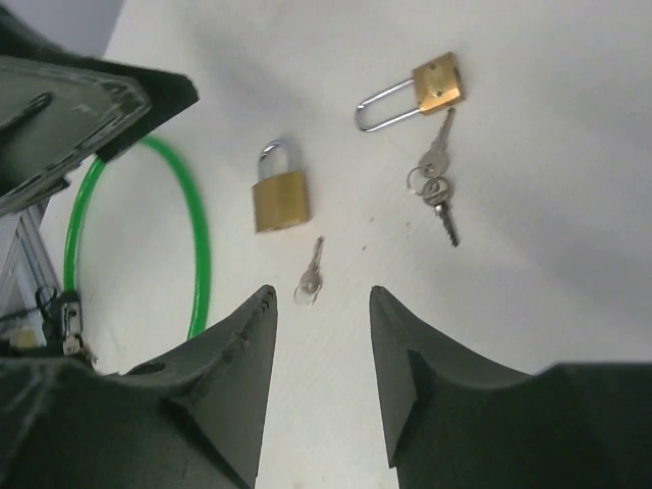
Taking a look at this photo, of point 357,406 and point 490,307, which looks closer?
point 490,307

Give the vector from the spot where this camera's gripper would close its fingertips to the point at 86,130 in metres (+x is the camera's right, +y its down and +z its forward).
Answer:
(-0.095, -0.064, 0.007)

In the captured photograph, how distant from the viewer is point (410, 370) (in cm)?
7.8

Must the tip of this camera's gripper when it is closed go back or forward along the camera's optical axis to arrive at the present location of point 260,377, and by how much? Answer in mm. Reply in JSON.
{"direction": "back", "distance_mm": 39}

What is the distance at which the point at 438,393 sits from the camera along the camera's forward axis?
0.197 feet

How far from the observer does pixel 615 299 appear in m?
0.19

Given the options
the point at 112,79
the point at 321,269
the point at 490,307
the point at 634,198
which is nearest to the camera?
the point at 112,79

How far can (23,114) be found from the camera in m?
0.15

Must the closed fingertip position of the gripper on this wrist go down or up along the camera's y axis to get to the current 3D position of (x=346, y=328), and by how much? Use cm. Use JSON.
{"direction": "down", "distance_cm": 4.0}

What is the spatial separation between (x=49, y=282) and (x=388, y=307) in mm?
644

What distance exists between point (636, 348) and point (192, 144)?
38.2 cm

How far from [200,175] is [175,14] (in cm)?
18.6

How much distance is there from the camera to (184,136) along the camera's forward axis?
0.40 meters

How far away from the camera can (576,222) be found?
202 millimetres

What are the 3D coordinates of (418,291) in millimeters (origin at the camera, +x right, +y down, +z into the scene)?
(57, 28, 251)

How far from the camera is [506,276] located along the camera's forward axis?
221mm

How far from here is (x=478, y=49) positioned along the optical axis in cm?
23.4

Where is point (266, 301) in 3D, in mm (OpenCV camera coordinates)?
(-19, 17, 126)

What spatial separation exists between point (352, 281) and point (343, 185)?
69 mm

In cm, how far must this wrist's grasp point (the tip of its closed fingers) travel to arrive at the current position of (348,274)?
13.3

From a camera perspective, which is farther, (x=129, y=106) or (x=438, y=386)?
(x=129, y=106)

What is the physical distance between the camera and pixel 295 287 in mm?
309

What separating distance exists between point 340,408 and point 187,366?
0.753ft

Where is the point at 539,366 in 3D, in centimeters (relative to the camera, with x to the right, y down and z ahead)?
(11.3, 6.3, 21.0)

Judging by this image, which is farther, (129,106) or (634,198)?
(634,198)

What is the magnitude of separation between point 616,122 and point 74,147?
24.8 cm

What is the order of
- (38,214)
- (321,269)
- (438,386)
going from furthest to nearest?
(38,214) → (321,269) → (438,386)
